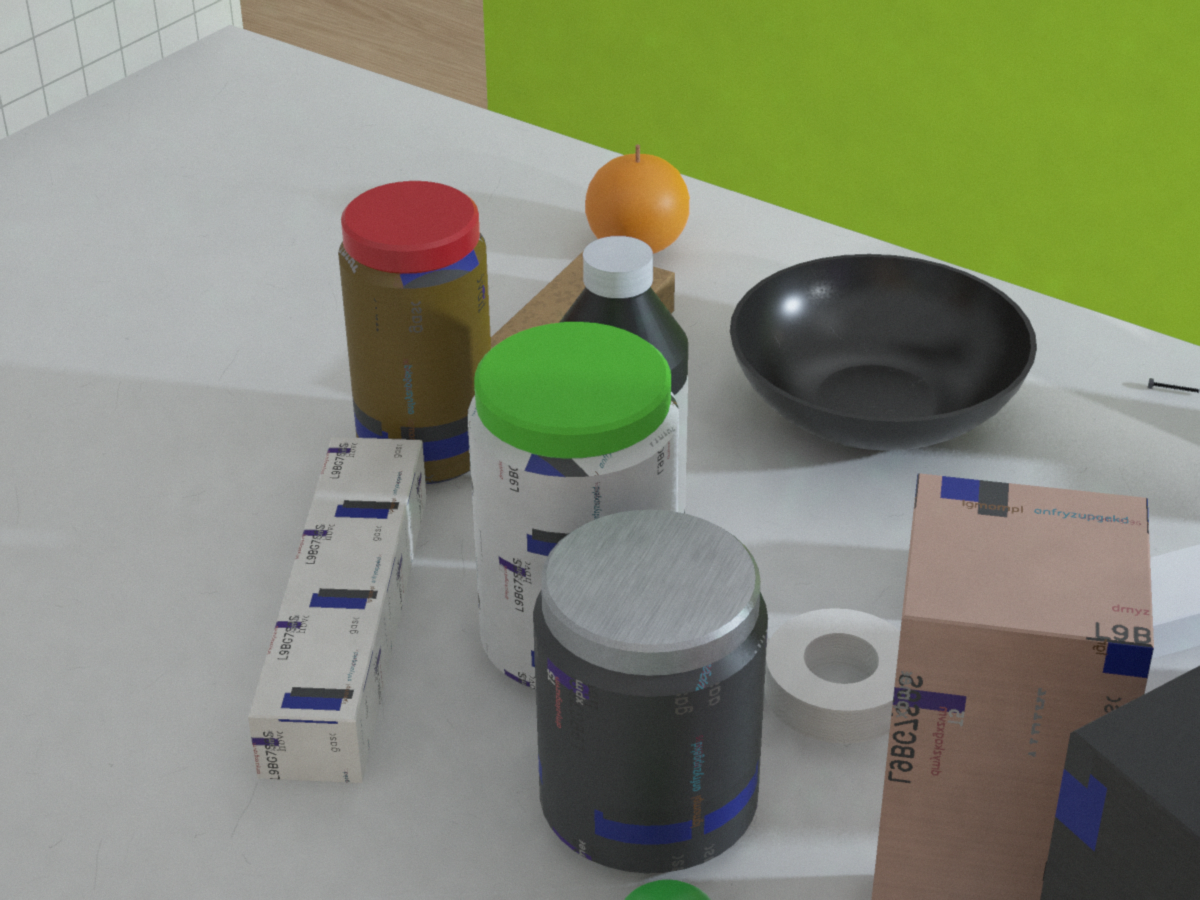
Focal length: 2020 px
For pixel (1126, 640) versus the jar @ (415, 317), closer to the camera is pixel (1126, 640).
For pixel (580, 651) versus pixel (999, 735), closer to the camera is pixel (999, 735).
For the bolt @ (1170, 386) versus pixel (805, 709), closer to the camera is pixel (805, 709).
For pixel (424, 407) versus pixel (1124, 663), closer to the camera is pixel (1124, 663).
